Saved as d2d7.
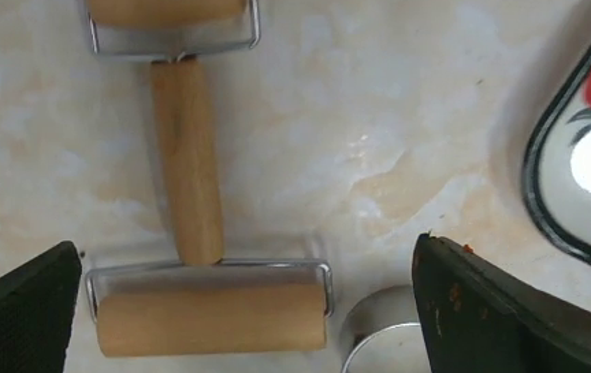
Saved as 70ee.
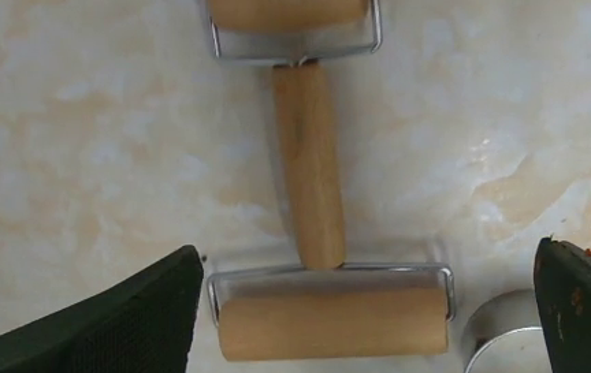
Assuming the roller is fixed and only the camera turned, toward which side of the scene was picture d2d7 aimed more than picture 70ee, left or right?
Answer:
right
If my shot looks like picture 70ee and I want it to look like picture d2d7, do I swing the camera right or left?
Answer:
right
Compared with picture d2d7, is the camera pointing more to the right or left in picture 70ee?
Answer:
left
